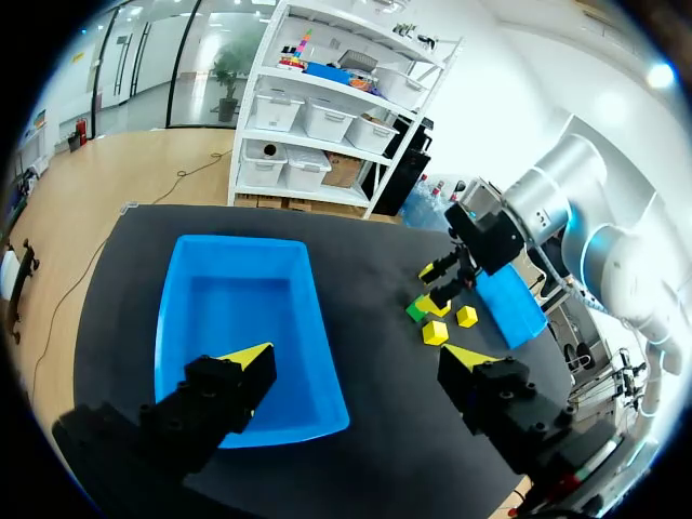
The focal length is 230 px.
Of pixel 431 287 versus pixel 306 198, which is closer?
pixel 431 287

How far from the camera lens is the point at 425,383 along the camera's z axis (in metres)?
0.30

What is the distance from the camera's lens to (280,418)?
0.20 m

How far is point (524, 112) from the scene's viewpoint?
6.052ft

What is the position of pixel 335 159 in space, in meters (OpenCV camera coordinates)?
(-0.154, -0.775, 1.557)

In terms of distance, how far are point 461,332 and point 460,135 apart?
244.5cm

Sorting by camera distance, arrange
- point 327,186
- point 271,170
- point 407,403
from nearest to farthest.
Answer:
point 407,403
point 271,170
point 327,186

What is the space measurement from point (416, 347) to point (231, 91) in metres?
3.16

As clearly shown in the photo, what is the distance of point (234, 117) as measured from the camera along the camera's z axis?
2133mm

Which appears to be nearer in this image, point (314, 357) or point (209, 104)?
point (314, 357)

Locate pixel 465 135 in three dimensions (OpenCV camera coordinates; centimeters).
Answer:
(122.2, -144.3, 204.7)

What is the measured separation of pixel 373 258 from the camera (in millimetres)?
443

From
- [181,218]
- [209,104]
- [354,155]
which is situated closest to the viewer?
[181,218]

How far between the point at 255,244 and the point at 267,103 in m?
1.23

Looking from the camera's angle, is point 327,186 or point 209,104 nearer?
point 327,186

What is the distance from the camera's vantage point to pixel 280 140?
117.4 centimetres

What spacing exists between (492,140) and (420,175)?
1372 mm

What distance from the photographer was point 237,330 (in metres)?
0.24

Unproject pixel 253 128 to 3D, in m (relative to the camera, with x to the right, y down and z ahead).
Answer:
(-0.626, -0.829, 1.103)

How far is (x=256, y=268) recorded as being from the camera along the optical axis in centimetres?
28.7

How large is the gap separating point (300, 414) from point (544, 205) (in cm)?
40.4

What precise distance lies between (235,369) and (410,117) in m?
1.65

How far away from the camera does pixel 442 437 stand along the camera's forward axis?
0.790 ft
